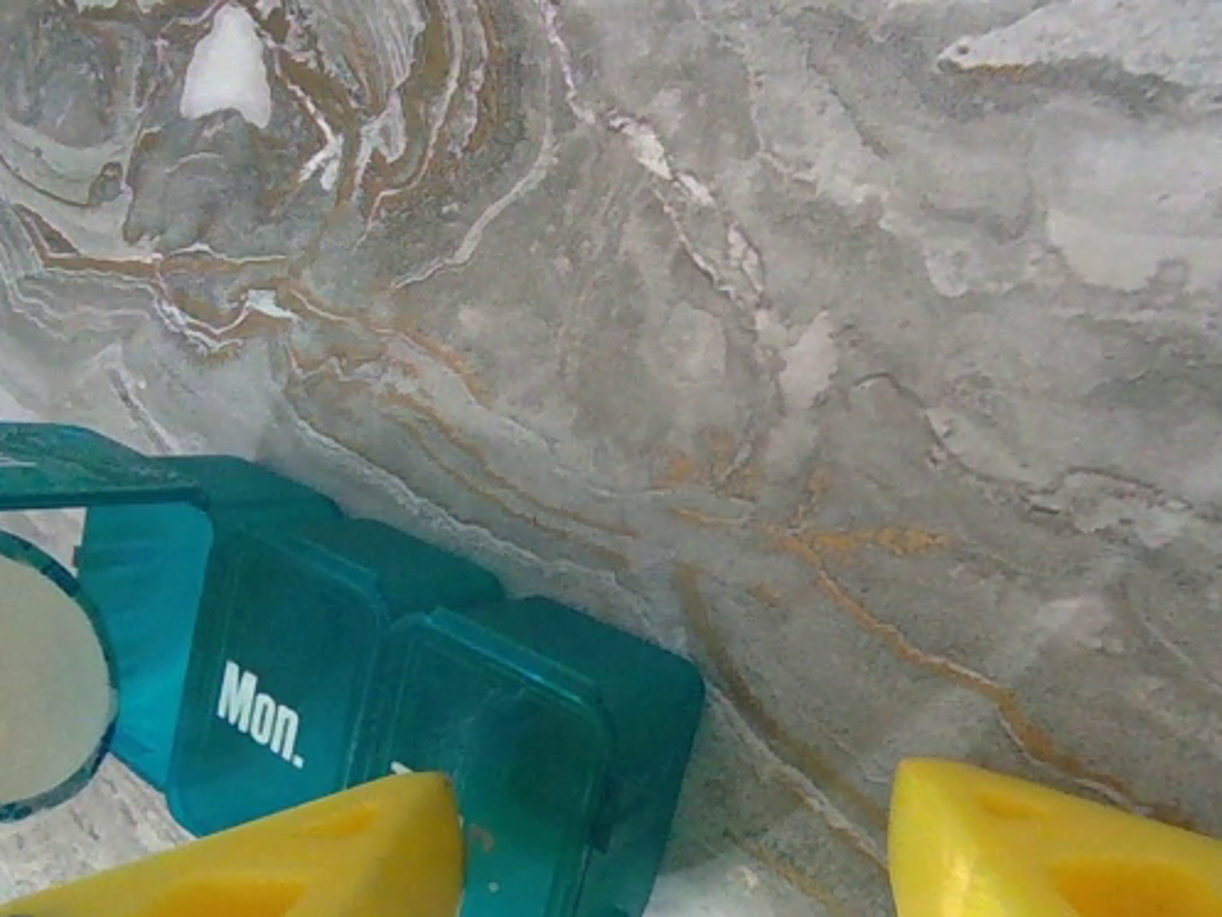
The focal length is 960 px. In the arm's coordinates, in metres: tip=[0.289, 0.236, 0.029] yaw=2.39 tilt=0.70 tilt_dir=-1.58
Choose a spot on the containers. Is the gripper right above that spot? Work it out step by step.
Containers: at (370, 672)
Where the gripper would land: (736, 775)
Error right in the image ~ -0.031 m
Error up in the image ~ 0.013 m
Image right, in the arm's axes = (cos(yaw), sin(yaw)) = (cos(2.39), sin(2.39)) = (-0.731, 0.683)
Image up, in the arm's axes = (-sin(yaw), cos(yaw)) = (-0.683, -0.731)
Move = error right * image right + error up * image up = -0.031 * (-0.731, 0.683) + 0.013 * (-0.683, -0.731) = (0.014, -0.031) m
New position = tip + move = (0.289, 0.236) + (0.014, -0.031) = (0.303, 0.205) m
Distance to move = sqrt(0.014**2 + (-0.031)**2) = 0.034 m
Lined up (within 0.02 m)? 0.034 >= 0.02, so no
